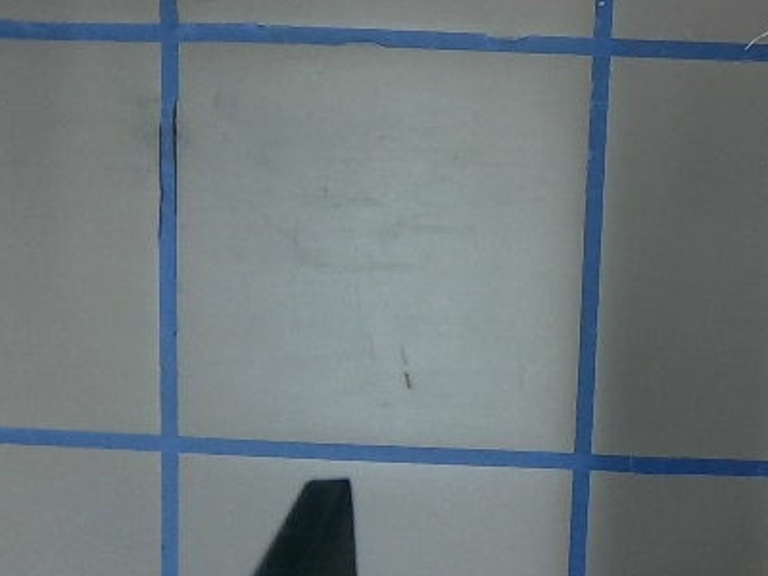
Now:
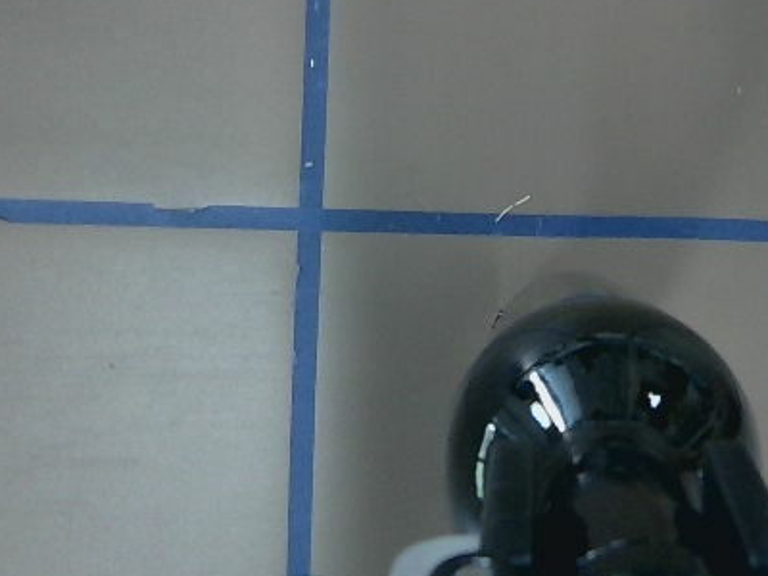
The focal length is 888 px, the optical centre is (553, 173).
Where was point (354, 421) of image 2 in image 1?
[633, 205]
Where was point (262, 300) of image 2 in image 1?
[565, 109]
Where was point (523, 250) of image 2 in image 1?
[767, 73]
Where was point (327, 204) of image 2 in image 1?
[614, 35]
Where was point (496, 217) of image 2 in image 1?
[746, 46]
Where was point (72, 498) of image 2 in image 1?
[426, 254]
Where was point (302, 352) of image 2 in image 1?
[595, 150]
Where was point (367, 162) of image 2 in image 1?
[646, 1]
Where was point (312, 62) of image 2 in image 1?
out of view
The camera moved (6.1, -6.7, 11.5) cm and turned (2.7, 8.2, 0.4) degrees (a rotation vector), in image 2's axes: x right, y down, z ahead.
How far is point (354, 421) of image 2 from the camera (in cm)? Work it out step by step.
Match in image 1: (633, 205)
Lens distortion: small
Without the rotation = (633, 205) rotated by (-2.7, -8.2, -0.4) degrees = (506, 247)
Disparity in y = 247 − 421 = -174 px
Pixels from centre = 247 − 173 = 74 px
Depth = (focal length × move down − pixels from centre × move ahead) / disparity = (888 × (-6.7) − 74 × 11.5) / (-174) = (-5949.6 − 851) / (-174) = -6800.6 / (-174) = 39.1 cm
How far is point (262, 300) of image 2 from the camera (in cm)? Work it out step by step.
Match in image 1: (565, 109)
Lens distortion: small
Without the rotation = (565, 109) rotated by (-2.7, -8.2, -0.4) degrees = (437, 151)
Disparity in x = 437 − 262 = 175 px
Pixels from centre = 437 − 553 = -116 px
Depth = (focal length × move right − pixels from centre × move ahead) / disparity = (888 × 6.1 − (-116) × 11.5) / 175 = (5416.8 − (-1334)) / 175 = 6750.8 / 175 = 38.6 cm
